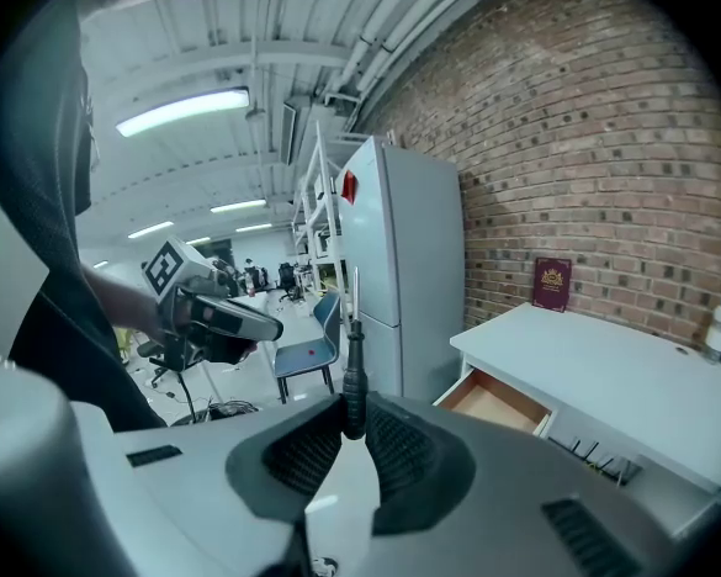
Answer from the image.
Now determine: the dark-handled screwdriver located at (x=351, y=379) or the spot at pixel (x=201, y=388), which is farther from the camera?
the spot at pixel (x=201, y=388)
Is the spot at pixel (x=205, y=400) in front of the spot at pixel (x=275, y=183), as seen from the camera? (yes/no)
yes
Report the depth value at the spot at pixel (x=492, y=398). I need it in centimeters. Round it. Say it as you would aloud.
fifty-one centimetres
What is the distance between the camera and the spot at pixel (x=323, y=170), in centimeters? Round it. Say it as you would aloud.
one hundred thirteen centimetres
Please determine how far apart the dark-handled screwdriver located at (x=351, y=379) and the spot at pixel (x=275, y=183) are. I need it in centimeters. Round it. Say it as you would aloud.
four hundred sixty-seven centimetres
